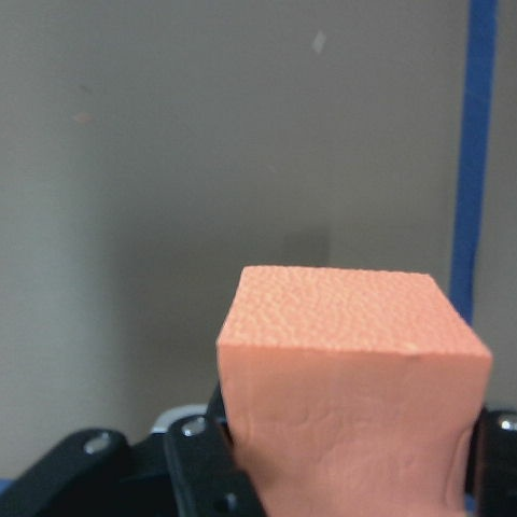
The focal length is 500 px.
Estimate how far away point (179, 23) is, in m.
0.19
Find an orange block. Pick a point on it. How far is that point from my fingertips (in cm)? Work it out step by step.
Where the fingertips would meet: at (337, 378), depth: about 15.9 cm
Orange block: at (354, 372), depth: about 10.4 cm
Ahead = object depth - fingertip depth = 10.4 - 15.9 = -5.5 cm
Right of the fingertips: about 0.0 cm
Down from the fingertips: about -1.5 cm
Straight-line distance = sqrt(ahead^2 + right^2 + down^2) = sqrt((-5.5)^2 + 0.0^2 + (-1.5)^2) = 5.7 cm
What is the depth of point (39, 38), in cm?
19.4
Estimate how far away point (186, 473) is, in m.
0.09
